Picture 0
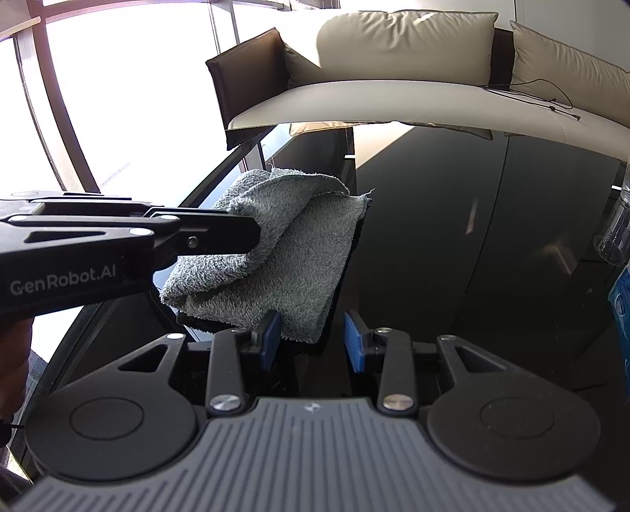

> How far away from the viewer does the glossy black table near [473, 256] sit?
219 mm.
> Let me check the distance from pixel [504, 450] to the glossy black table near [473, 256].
208 mm.
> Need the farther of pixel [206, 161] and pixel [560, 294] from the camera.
Pixel [206, 161].
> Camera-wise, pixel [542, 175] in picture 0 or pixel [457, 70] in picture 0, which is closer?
Pixel [542, 175] in picture 0.
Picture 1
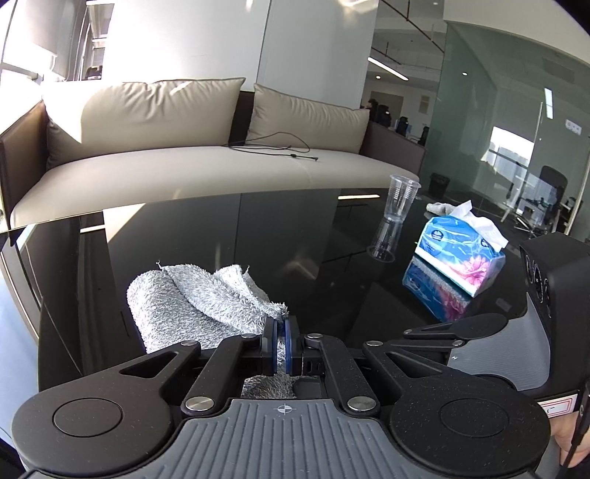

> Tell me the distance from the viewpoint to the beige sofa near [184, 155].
985 mm.
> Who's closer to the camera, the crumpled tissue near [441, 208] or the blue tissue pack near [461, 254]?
The blue tissue pack.
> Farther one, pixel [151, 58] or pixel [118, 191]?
Pixel [151, 58].
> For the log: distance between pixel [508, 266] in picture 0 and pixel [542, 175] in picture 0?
215 mm.
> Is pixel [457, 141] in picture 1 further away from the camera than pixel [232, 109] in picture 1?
Yes.
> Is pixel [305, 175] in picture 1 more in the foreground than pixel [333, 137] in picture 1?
Yes.
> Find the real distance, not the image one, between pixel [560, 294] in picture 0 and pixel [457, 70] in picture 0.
1214 mm.
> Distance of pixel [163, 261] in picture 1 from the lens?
320 mm.
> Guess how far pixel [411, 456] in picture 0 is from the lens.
41 mm.
